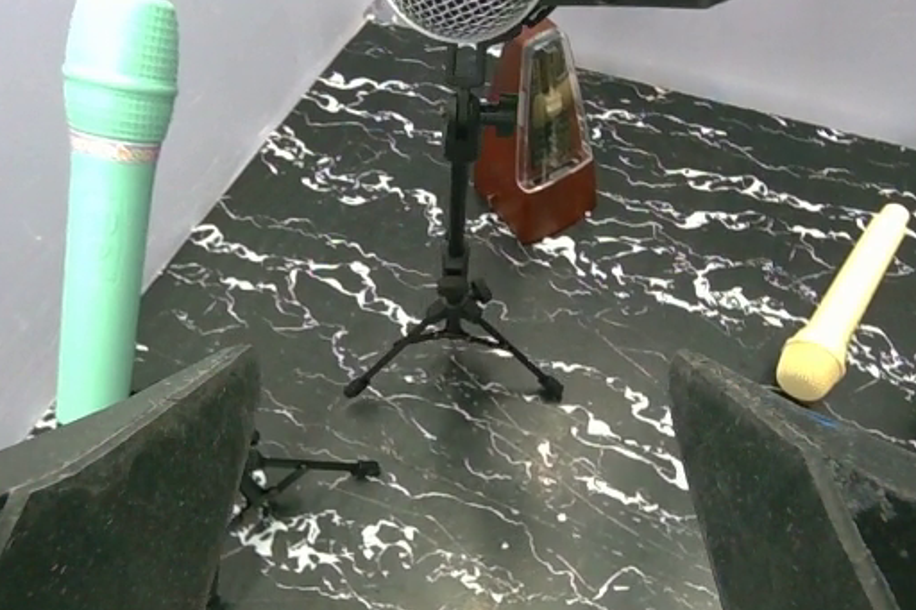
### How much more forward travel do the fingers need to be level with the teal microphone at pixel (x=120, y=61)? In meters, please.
0.171 m

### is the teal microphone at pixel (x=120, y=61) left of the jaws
yes

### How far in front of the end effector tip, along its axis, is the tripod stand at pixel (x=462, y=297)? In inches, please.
9.9 in

